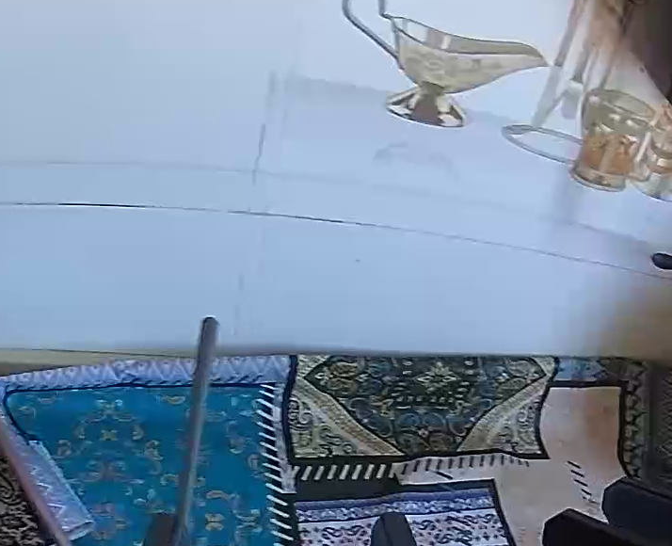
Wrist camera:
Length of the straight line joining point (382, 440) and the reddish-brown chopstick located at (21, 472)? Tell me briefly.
Estimated: 0.282 m.
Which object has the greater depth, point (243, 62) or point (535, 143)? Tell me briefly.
That would be point (535, 143).
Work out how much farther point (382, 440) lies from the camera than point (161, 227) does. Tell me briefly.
Something like 0.096 m.
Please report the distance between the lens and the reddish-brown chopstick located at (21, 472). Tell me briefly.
Approximately 0.315 m.
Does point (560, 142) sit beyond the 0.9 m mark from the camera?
Nope.
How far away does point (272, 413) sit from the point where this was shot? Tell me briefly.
About 0.451 m.
